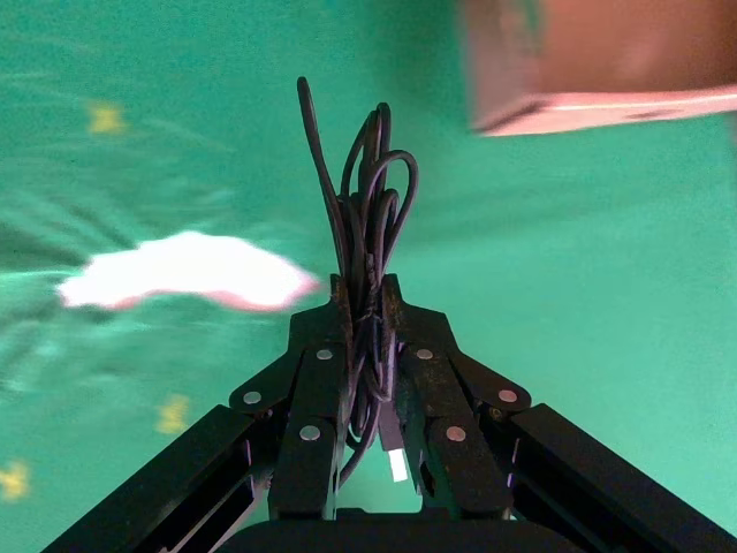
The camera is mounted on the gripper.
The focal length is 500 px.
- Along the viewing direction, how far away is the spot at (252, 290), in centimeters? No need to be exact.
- 21 centimeters.
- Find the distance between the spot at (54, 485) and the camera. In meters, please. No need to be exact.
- 0.19 meters.
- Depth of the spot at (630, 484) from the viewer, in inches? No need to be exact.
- 3 inches.
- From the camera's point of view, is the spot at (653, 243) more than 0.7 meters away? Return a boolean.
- False
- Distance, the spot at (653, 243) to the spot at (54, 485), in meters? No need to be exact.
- 0.32 meters.
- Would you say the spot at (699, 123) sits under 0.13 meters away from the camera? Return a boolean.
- False
